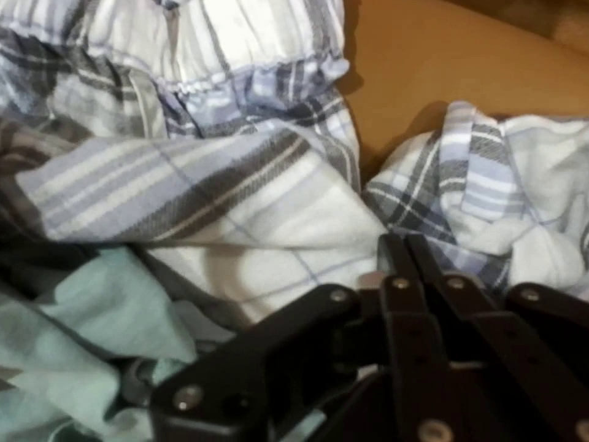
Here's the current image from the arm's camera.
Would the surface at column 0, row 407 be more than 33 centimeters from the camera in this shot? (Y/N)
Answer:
N
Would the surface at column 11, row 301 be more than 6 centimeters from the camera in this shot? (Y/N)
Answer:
Y
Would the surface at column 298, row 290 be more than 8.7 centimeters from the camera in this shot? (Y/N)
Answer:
Y
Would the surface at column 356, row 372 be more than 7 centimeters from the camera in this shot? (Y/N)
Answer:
Y
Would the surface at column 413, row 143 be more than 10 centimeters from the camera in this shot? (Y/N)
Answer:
Y
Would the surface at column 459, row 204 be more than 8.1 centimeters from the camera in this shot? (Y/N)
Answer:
Y
